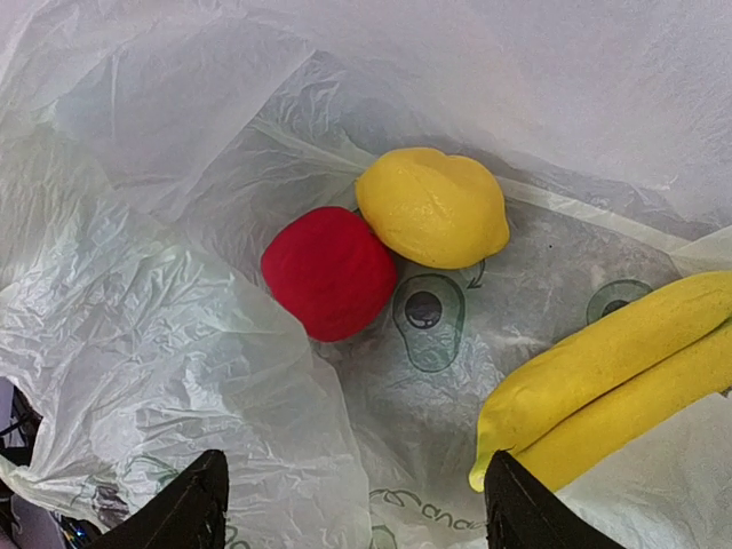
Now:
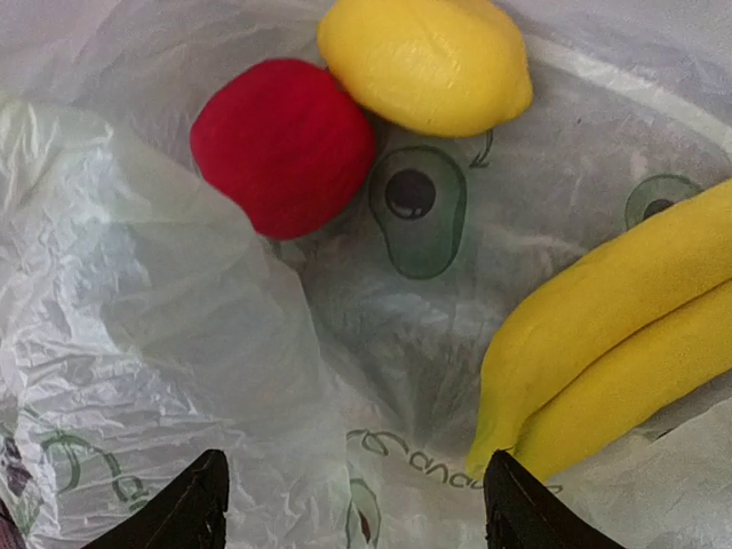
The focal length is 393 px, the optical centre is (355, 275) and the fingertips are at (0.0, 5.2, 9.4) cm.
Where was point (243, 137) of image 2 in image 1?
[304, 270]
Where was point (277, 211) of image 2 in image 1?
[324, 321]
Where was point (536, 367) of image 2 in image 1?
[520, 417]
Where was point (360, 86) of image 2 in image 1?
[387, 234]
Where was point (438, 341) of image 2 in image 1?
[444, 419]
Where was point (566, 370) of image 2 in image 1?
[543, 422]
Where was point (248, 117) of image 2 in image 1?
[308, 255]
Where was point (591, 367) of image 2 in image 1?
[562, 423]
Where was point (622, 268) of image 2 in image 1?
[584, 348]
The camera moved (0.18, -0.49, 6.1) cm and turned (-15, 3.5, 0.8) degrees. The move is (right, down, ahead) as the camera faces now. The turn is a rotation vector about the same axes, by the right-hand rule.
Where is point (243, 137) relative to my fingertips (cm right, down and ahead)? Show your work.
Match in image 1: (304, 270)
Lens distortion: too large to triangulate
Depth by eye ≈ 13.4 cm
Right of the camera ≈ -4.1 cm
Down from the camera ≈ -5.0 cm
From the fingertips = (right, down, depth) - fingertips = (-4.1, -5.0, 13.4) - (0.0, 5.2, 9.4) = (-4.1, -10.2, 4.0) cm
If I closed now, would that point be between the fingertips? no
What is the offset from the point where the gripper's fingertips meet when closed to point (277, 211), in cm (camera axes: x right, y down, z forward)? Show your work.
Match in image 1: (324, 321)
Lens distortion: too large to triangulate
Depth by eye ≈ 14.3 cm
Right of the camera = (x - centre x) × depth / focal length = (277 - 355) × 14.3 / 393 = -2.8 cm
Down from the camera = (y - centre y) × depth / focal length = (211 - 275) × 14.3 / 393 = -2.3 cm
From the fingertips = (right, down, depth) - fingertips = (-2.8, -2.3, 14.3) - (0.0, 5.2, 9.4) = (-2.8, -7.5, 4.9) cm
If I closed now, would that point be between the fingertips? no
